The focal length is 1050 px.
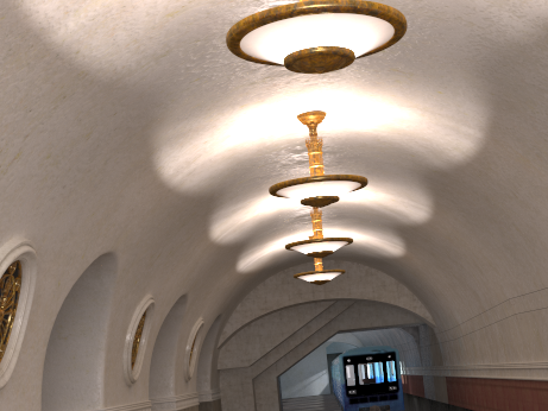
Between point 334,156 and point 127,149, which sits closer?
point 127,149

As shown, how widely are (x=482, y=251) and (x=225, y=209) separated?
12.2ft

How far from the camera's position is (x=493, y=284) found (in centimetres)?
1572

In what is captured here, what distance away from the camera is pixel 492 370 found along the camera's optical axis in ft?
59.6

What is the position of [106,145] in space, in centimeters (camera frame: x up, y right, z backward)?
(47, -134, -866)

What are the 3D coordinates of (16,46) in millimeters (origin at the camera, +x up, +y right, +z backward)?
(881, -1440, -6143)

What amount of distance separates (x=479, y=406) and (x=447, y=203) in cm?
754

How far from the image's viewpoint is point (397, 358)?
37.2 metres

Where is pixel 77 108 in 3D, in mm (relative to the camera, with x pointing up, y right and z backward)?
(668, -1363, -7577)

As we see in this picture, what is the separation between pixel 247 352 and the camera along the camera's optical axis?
25.7 metres

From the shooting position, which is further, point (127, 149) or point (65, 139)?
point (127, 149)

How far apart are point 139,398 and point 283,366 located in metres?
12.7

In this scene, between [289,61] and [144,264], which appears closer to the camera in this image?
[289,61]

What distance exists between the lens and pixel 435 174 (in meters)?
12.8

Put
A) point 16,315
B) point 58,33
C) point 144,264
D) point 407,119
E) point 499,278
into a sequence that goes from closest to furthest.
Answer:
point 58,33, point 16,315, point 407,119, point 144,264, point 499,278

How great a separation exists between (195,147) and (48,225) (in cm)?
230

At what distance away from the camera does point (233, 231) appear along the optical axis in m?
16.2

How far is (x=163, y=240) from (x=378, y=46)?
7.24 meters

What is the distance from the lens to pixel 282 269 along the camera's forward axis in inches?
971

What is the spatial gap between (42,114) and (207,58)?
160 centimetres

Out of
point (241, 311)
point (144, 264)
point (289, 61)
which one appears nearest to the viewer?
point (289, 61)

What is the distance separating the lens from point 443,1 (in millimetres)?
7411

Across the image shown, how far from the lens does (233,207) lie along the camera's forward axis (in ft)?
47.6
